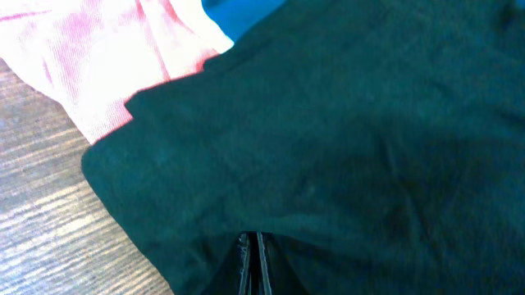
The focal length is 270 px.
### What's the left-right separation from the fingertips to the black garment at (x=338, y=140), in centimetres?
3.9 cm to the right, more or less.

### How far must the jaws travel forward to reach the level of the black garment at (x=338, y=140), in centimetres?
5.1 cm.

